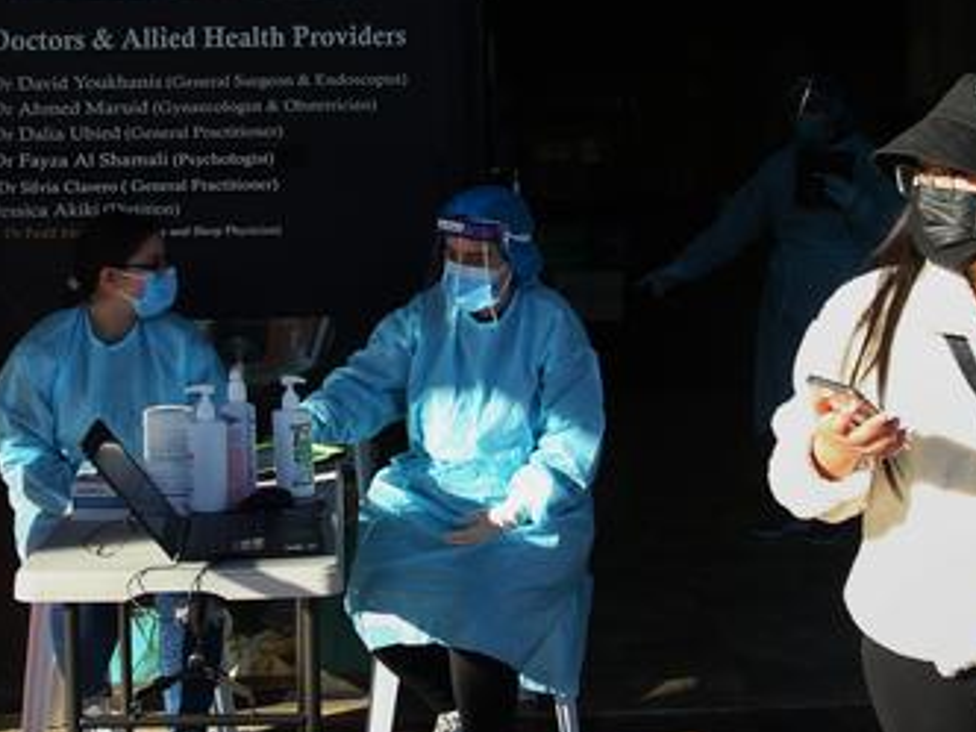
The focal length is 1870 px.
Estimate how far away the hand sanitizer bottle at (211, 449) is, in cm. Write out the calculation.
Edges: (208, 386), (209, 512)
Actual span: about 25.0 cm
Span in the image = sqrt((209 - 208)^2 + (512 - 386)^2) = 126 px
Distance from the camera = focal length * actual span / span in the image = 1870 * 25.0 / 126 = 371.0 cm
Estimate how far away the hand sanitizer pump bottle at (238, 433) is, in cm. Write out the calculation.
Edges: (234, 364), (245, 499)
Actual span: about 27.3 cm
Span in the image = sqrt((245 - 234)^2 + (499 - 364)^2) = 135 px
Distance from the camera = focal length * actual span / span in the image = 1870 * 27.3 / 135 = 378.2 cm
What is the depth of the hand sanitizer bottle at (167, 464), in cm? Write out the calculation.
Edges: (177, 403), (176, 510)
Actual span: about 21.8 cm
Span in the image = sqrt((177 - 176)^2 + (510 - 403)^2) = 107 px
Distance from the camera = focal length * actual span / span in the image = 1870 * 21.8 / 107 = 381.0 cm
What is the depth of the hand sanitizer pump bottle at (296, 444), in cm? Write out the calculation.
Edges: (288, 375), (295, 497)
Actual span: about 25.6 cm
Span in the image = sqrt((295 - 288)^2 + (497 - 375)^2) = 122 px
Distance from the camera = focal length * actual span / span in the image = 1870 * 25.6 / 122 = 392.4 cm
